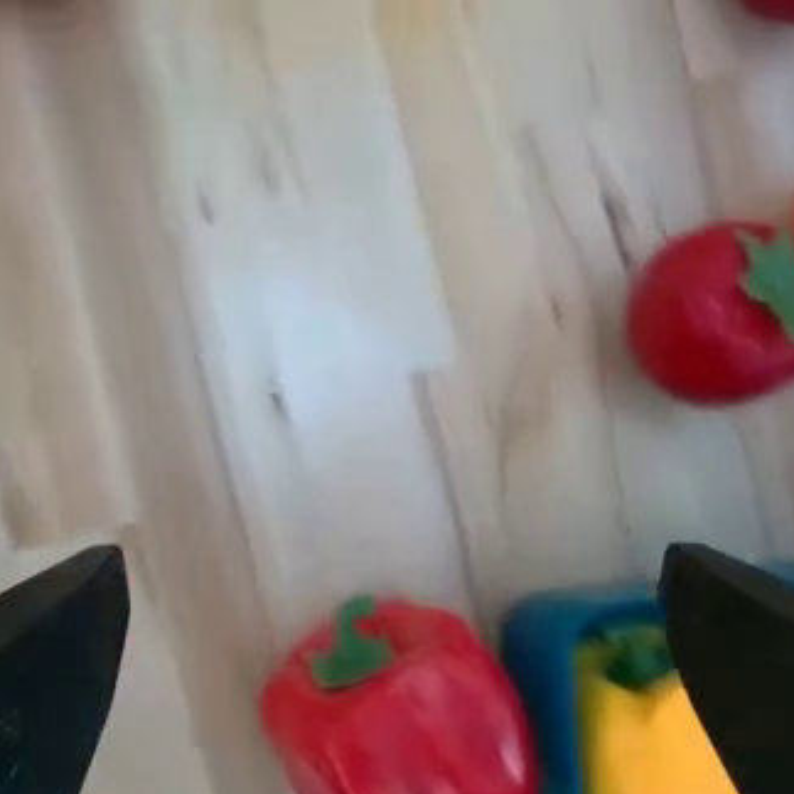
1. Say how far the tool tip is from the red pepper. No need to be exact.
Close to 14 cm.
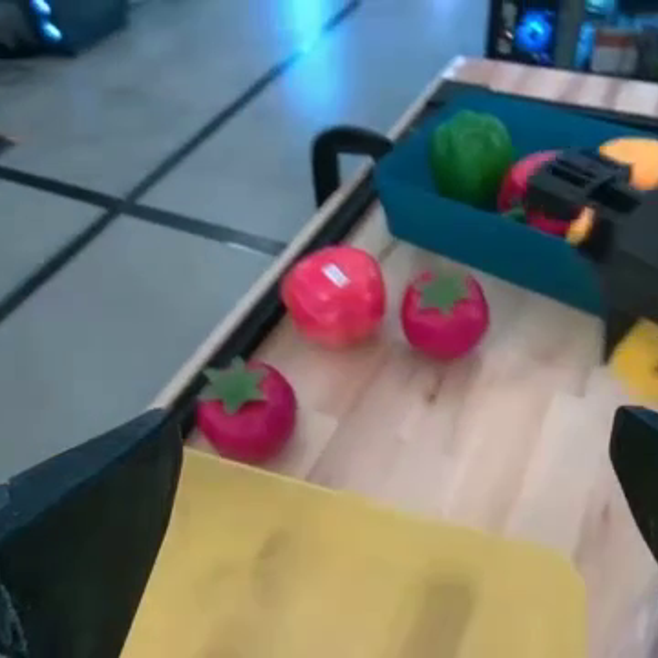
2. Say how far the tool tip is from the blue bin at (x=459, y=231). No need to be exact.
Close to 43 cm.
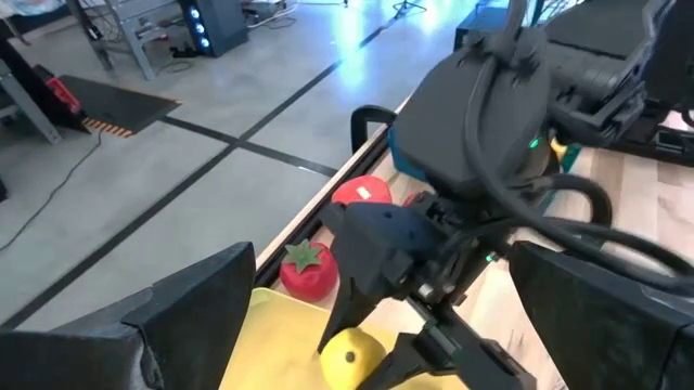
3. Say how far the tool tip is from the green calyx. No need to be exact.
Close to 29 cm.
